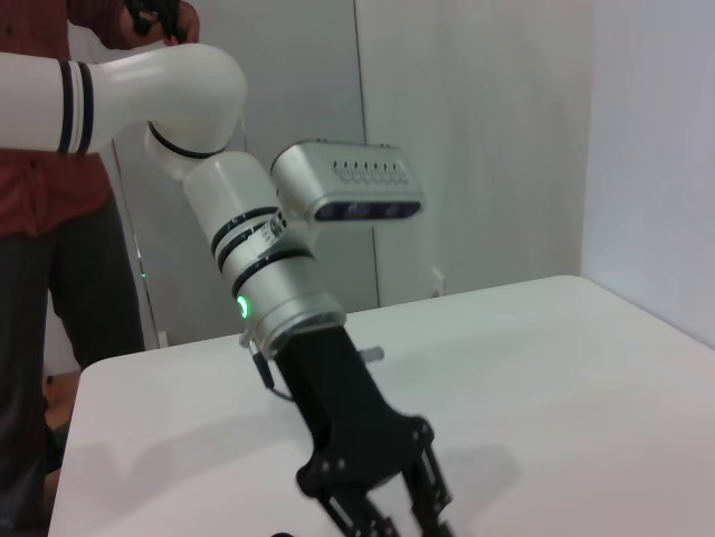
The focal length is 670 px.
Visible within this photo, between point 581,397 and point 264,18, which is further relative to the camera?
point 264,18

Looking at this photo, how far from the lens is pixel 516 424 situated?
1.812 ft

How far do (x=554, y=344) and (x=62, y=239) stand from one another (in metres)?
0.859

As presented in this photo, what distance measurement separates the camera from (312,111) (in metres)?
1.852

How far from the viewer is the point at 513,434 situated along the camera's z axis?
540mm

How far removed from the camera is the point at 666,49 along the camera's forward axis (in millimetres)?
640

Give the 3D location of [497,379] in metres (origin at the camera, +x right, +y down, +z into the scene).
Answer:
(0.121, 0.099, 0.616)

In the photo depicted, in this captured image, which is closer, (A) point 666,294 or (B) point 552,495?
(B) point 552,495

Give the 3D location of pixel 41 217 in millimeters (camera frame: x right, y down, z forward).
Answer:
(-508, -83, 1073)

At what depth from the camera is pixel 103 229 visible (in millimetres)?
1200

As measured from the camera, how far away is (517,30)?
1159 millimetres

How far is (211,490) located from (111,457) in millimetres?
100

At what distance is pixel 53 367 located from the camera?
1.931 meters

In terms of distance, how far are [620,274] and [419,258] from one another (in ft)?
3.257

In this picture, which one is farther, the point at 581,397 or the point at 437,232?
the point at 437,232

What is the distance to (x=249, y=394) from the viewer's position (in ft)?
2.011

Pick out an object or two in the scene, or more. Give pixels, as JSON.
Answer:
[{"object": "red shirt", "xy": [45, 157]}]

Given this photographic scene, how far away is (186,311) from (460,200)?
0.890 metres
